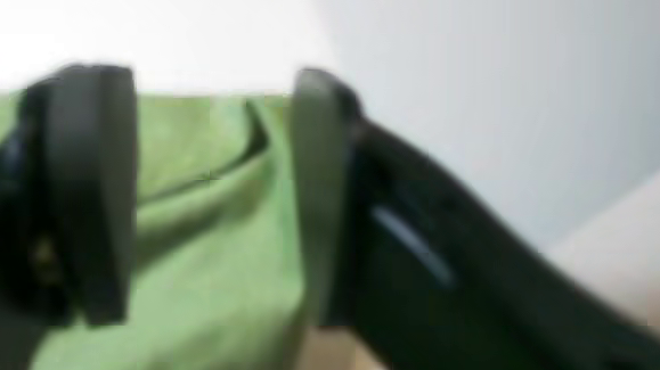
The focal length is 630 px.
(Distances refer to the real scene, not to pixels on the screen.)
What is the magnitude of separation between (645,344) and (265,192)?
190 mm

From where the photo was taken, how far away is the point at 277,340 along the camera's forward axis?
224 millimetres

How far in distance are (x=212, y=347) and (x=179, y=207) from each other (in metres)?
0.054

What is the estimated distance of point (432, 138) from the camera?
26.0cm

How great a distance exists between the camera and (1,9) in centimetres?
27.3

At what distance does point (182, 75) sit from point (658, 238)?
0.192 meters

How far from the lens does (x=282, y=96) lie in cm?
26.0

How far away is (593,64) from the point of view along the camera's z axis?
27.7 cm

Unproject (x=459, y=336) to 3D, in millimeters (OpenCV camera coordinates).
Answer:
(14, 17, 74)

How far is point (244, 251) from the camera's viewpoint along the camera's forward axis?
23.7cm

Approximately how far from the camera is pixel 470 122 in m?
0.264

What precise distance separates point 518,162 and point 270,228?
0.325ft

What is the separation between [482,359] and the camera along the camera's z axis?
70 mm

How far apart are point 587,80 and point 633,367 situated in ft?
0.763

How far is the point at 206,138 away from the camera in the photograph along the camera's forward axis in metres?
0.250

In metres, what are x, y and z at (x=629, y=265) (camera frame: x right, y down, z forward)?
(0.104, 0.028, 0.248)

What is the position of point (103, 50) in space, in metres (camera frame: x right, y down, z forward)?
(-0.103, -0.061, 0.268)
